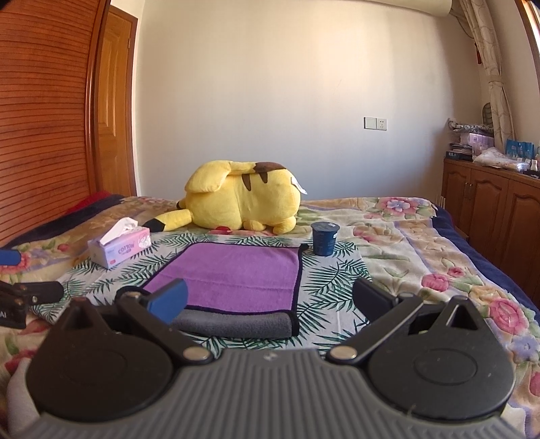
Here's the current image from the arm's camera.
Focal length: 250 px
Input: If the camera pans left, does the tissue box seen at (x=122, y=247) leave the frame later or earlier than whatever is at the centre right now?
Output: later
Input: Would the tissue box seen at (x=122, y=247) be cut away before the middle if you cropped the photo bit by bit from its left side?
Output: yes
